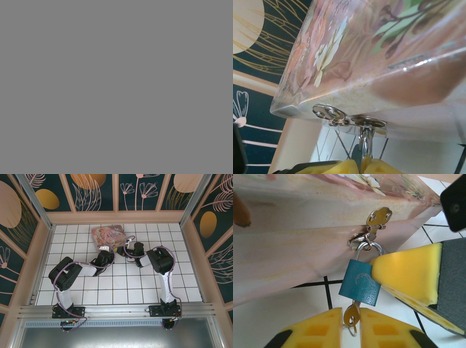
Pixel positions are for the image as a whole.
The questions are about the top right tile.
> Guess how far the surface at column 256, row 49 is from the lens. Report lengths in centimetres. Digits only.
63.3
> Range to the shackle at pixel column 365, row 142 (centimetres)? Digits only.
9.3
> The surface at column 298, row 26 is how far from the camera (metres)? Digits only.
0.652
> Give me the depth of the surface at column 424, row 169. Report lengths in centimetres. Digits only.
15.2
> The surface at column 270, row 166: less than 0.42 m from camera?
No.
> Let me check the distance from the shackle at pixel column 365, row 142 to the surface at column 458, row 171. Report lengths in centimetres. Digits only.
7.6
